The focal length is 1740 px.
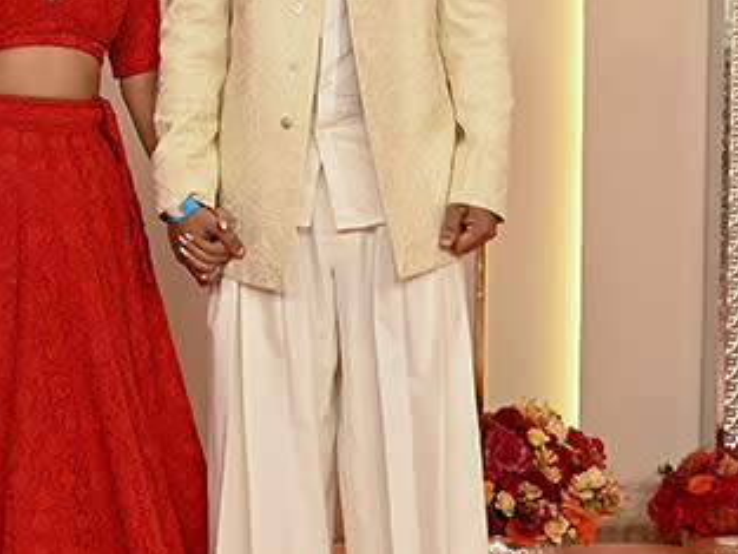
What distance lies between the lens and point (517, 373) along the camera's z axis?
4.49 meters

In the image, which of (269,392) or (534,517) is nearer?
(269,392)

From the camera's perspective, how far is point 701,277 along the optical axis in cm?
453

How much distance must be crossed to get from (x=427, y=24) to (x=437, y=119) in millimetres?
155

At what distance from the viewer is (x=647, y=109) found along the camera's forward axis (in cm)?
448

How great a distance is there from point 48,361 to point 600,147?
6.93 ft

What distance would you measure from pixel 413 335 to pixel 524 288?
5.52 ft

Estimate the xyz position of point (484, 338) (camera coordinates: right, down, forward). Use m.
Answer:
(0.29, 0.15, 4.45)

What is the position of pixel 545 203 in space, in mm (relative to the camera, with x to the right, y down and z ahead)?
(450, -188, 4470)

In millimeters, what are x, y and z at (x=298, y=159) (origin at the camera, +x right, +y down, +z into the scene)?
(-114, -189, 2785)

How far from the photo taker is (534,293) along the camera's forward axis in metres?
4.48

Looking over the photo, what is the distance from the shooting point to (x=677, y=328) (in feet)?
14.9

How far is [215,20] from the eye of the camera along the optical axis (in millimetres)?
2844

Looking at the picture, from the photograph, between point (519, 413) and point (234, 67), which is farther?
point (519, 413)

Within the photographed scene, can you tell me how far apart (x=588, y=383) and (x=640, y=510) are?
1.16 ft

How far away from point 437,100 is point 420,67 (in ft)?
0.20

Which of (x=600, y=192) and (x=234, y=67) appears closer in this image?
(x=234, y=67)

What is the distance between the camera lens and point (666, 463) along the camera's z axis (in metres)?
4.53

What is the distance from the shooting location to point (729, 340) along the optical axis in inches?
175

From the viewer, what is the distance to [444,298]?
285 cm

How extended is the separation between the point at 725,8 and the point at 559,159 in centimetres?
55
